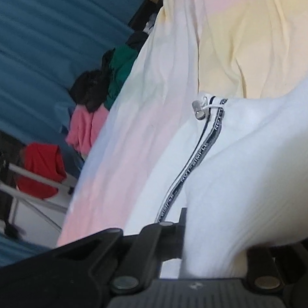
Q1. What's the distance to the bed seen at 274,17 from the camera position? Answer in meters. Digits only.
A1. 0.24

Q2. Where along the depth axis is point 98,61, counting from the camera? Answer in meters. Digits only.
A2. 1.52

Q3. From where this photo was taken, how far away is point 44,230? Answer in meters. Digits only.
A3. 1.74

